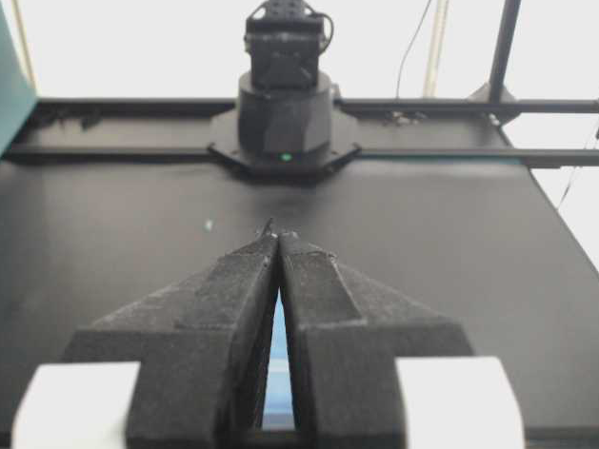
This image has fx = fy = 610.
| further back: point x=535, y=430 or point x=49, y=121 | point x=49, y=121 |
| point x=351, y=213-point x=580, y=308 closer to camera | point x=580, y=308 |
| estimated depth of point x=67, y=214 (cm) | 70 |
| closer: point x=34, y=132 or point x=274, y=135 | point x=274, y=135 |
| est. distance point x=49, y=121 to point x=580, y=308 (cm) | 78 |
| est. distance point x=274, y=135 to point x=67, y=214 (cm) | 26 |
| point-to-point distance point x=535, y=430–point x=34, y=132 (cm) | 77 |
